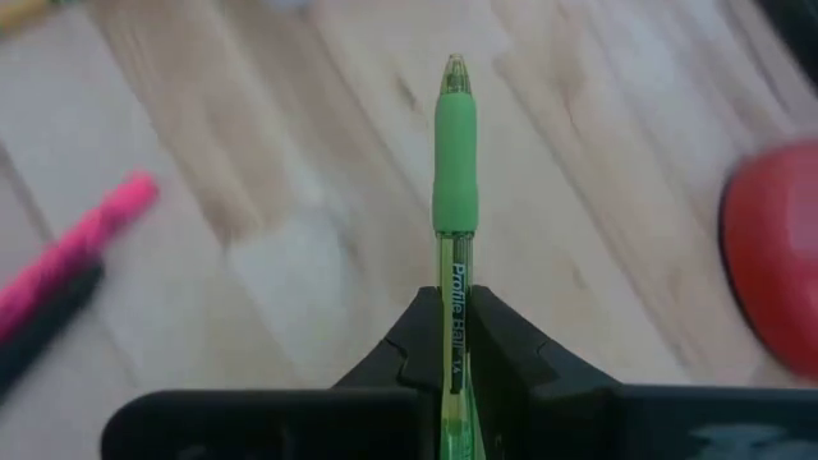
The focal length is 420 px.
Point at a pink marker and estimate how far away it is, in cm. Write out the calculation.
Location: (74, 251)
Opposite edges: (59, 241), (84, 268)
Size in pixels = sqrt((84 - 59)^2 + (268 - 241)^2) = 37 px
Physical size: about 1.2 cm
Distance from the camera = focal length * physical size / size in pixels = 420 * 1.2 / 37 = 13.6 cm
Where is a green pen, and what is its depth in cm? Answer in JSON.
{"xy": [455, 114], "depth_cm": 10.1}
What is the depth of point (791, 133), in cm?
27.9
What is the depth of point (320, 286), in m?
0.160
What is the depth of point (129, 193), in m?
0.145
